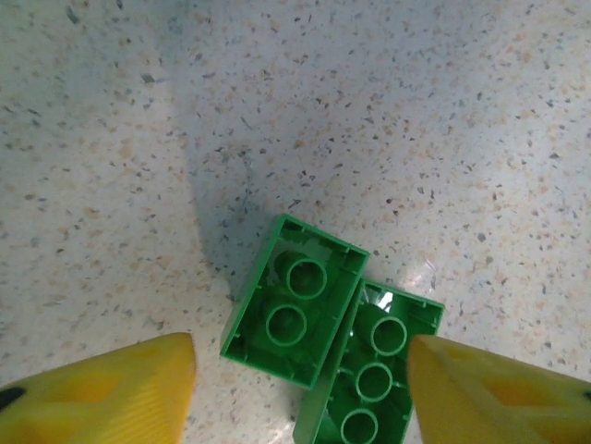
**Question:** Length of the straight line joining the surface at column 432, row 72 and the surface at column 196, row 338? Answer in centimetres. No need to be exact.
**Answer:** 14 cm.

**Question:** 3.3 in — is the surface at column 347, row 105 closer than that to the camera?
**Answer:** Nope.

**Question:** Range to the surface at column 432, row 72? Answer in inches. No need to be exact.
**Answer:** 6 in.

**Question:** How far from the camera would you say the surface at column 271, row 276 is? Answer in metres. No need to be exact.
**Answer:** 0.12 m.

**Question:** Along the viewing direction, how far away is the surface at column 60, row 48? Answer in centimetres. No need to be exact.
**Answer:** 12 cm.

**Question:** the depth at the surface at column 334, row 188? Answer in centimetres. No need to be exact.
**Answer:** 14 cm.

